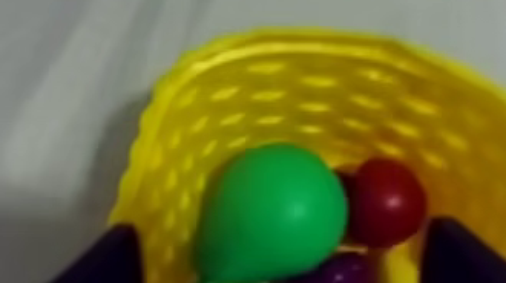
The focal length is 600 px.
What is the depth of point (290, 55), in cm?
28.5
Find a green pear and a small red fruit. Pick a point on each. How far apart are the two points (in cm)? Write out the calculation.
Green pear: pixel (269, 216), depth ≈ 28.9 cm
Small red fruit: pixel (387, 201), depth ≈ 31.0 cm
Difference across the image ≈ 6.3 cm
Depth difference = 31.0 - 28.9 = 2.1 cm
Total distance = √(difference across the image² + depth difference²) = √(6.3² + 2.1²) = 6.6 cm
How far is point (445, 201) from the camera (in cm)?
31.2
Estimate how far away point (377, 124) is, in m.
0.311
